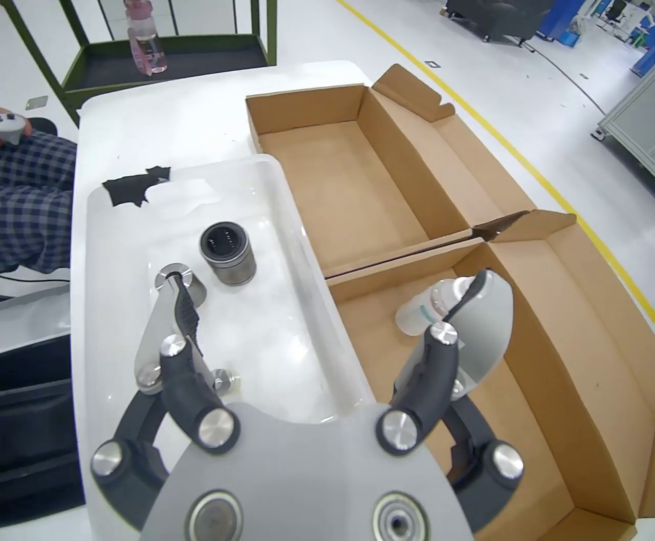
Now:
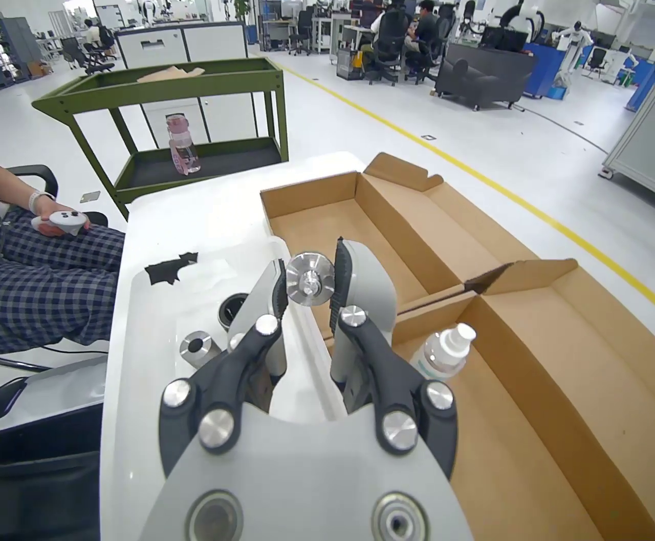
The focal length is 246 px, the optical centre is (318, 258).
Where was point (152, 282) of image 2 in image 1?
[114, 202]
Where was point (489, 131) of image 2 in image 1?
[496, 68]
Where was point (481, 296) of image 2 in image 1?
[488, 243]
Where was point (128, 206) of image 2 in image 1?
[79, 110]
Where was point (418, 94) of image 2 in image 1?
[427, 10]
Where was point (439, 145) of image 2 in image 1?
[441, 74]
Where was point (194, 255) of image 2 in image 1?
[166, 170]
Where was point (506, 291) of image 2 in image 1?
[509, 240]
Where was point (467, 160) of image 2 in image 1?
[469, 97]
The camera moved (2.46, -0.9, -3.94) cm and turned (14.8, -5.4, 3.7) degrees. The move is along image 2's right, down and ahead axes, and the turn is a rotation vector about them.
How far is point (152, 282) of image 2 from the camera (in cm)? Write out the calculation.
In image 1: (114, 202)
Lens distortion: small
Corrected for the turn = (114, 202) rotated by (-14.8, 5.4, -3.7) degrees = (152, 279)
Parallax in y = 279 - 282 = -3 px, too small to triangulate
Depth by eye: about 31.5 cm
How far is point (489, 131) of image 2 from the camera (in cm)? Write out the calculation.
In image 1: (496, 68)
Lens distortion: too large to triangulate
Depth by eye: about 240.5 cm
